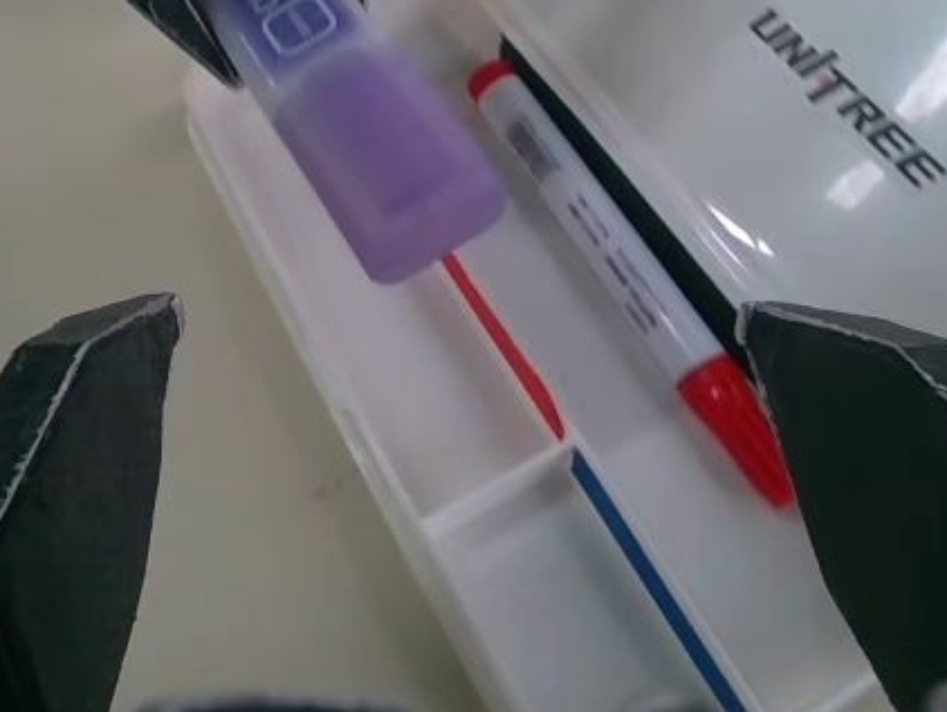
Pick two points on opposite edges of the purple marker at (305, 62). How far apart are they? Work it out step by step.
Actual span ~ 2.5 cm
Endpoints: (255, 95), (372, 20)
Span in pixels = sqrt((372 - 255)**2 + (95 - 20)**2) = 139 px
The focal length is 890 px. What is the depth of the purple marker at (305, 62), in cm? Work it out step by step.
Depth = focal length * actual span / span in pixels = 890 * 2.5 / 139 = 16.0 cm
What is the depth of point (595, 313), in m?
0.21
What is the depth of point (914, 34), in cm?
18.6
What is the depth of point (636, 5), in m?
0.23
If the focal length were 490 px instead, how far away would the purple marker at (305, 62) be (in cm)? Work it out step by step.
Depth = focal length * actual span / span in pixels = 490 * 2.5 / 139 = 8.8 cm
